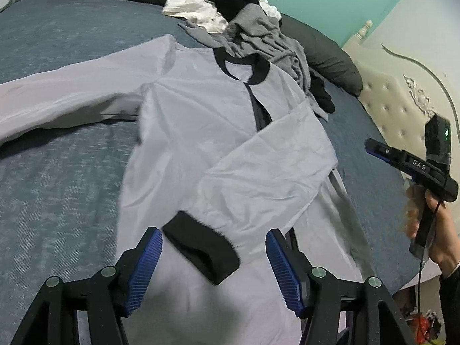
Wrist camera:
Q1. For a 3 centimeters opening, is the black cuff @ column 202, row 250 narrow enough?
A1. no

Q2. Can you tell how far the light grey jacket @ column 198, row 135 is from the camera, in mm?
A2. approx. 312 millimeters

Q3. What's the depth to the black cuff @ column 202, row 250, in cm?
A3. approx. 21.6 centimeters

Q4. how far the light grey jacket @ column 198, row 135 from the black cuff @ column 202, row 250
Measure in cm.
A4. approx. 17.4 centimeters

